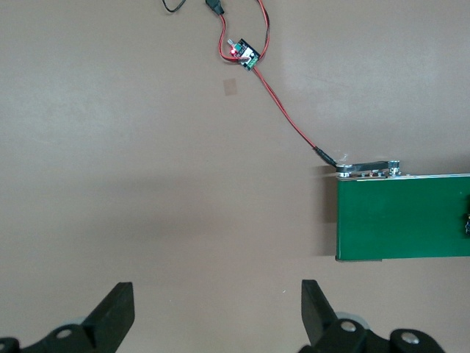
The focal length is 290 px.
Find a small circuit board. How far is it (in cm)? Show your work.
Location: (242, 51)
Endpoints: (228, 40), (255, 63)
Span in pixels = √((255 − 228)² + (63 − 40)²) = 35 px
True span ≈ 6.5 cm
Distance = focal length × true span / span in pixels = 290 × 6.5 / 35 = 53.9 cm
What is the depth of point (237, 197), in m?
0.580
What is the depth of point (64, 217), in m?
0.603
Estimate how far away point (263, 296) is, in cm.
61.5
